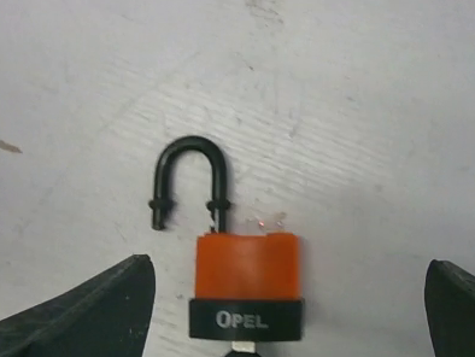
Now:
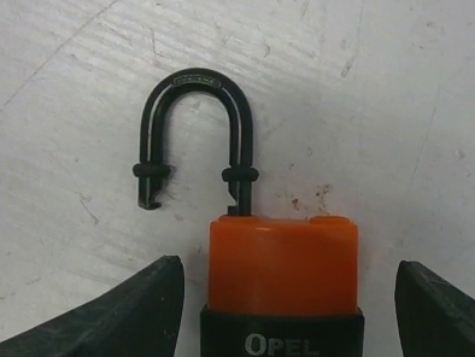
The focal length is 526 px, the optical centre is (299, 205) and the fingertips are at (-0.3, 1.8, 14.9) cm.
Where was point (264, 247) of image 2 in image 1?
[232, 253]
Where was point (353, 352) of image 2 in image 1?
[293, 326]
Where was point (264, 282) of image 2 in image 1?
[230, 276]
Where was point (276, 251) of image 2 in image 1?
[240, 255]
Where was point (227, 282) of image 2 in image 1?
[205, 278]
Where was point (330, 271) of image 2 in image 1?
[278, 269]
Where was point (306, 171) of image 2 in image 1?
[268, 203]
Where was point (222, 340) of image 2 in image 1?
[201, 317]
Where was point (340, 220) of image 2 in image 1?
[287, 234]
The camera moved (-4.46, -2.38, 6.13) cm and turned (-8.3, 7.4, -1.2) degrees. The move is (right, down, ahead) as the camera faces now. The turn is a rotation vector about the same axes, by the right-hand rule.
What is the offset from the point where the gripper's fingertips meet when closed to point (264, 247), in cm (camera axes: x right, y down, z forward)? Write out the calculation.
Same point in image 1: (232, 253)
Lens distortion: small
Corrected for the turn = (232, 253) rotated by (8.3, -7.4, 1.2) degrees = (161, 175)
Shift in x = 161 − 264 = -103 px
Pixels from centre = 161 − 299 = -138 px
Depth = (focal length × move right − pixels from centre × move ahead) ÷ shift = (526 × (-4.46) − (-138) × 6.13) ÷ (-103) = (-2345.96 − (-845.94)) ÷ (-103) = -1500.02 ÷ (-103) = 14.6 cm
Right of the camera = (x − centre x) × depth ÷ focal length = (264 − 299) × 14.6 ÷ 526 = -1.0 cm
Down from the camera = (y − centre y) × depth ÷ focal length = (247 − 205) × 14.6 ÷ 526 = 1.2 cm
From the fingertips = (right, down, depth) − fingertips = (-1.0, 1.2, 14.6) − (-0.3, 1.8, 14.9) = (-0.7, -0.6, -0.3) cm
Would the fingertips close on that exact spot? yes
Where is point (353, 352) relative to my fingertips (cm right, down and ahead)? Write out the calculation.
Same point in image 1: (293, 326)
Lens distortion: small
Corrected for the turn = (293, 326) rotated by (8.3, -7.4, 1.2) degrees = (224, 248)
Shift in x = 224 − 353 = -129 px
Pixels from centre = 224 − 299 = -75 px
Depth = (focal length × move right − pixels from centre × move ahead) ÷ shift = (526 × (-4.46) − (-75) × 6.13) ÷ (-129) = (-2345.96 − (-459.75)) ÷ (-129) = -1886.21 ÷ (-129) = 14.6 cm
Right of the camera = (x − centre x) × depth ÷ focal length = (353 − 299) × 14.6 ÷ 526 = 1.5 cm
Down from the camera = (y − centre y) × depth ÷ focal length = (352 − 205) × 14.6 ÷ 526 = 4.1 cm
From the fingertips = (right, down, depth) − fingertips = (1.5, 4.1, 14.6) − (-0.3, 1.8, 14.9) = (1.8, 2.3, -0.3) cm
Would the fingertips close on that exact spot? maybe
